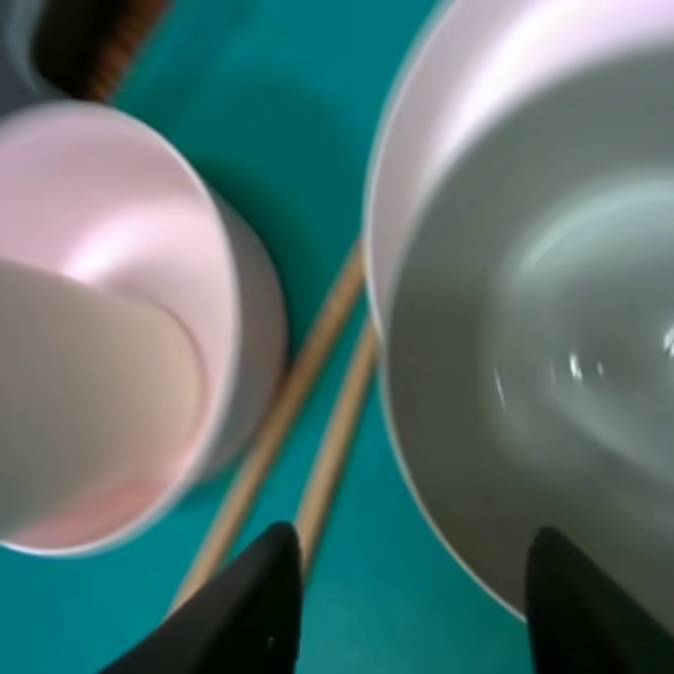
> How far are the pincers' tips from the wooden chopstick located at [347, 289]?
0.101 metres
